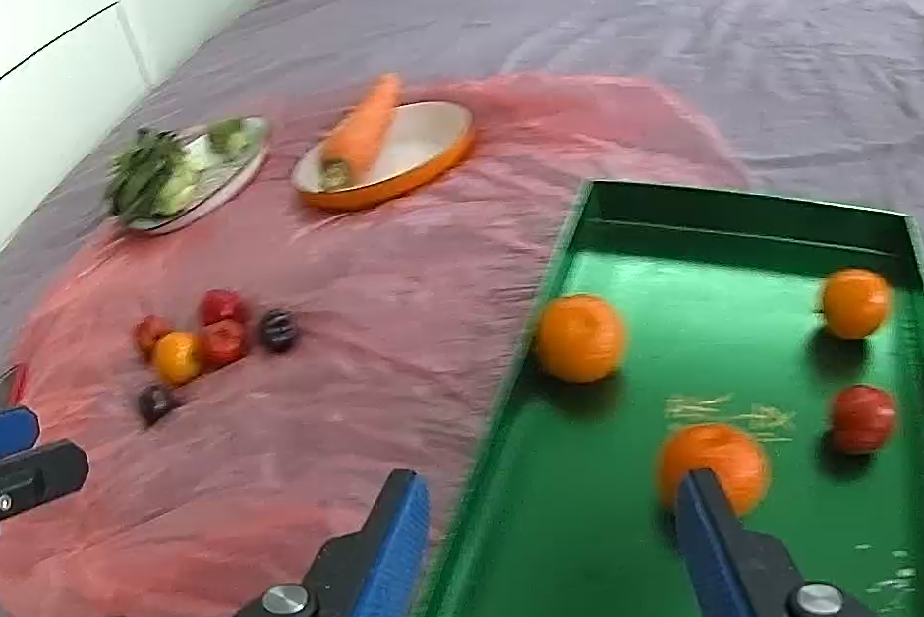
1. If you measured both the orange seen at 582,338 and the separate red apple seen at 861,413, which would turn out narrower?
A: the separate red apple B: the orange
A
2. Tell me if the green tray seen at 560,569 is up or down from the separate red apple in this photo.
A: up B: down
B
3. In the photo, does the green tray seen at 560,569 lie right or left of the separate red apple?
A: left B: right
A
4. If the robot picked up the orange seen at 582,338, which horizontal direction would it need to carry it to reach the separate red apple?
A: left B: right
B
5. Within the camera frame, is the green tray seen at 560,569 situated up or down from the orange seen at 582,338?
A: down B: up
A
